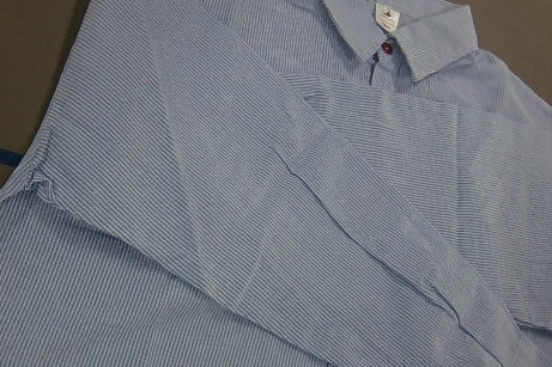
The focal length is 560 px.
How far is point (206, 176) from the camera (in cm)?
40.9
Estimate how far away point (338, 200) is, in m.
0.445
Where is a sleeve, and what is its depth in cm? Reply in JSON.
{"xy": [173, 144], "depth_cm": 40.8}
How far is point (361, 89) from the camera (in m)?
0.478
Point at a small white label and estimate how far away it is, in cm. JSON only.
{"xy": [388, 17], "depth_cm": 51.1}
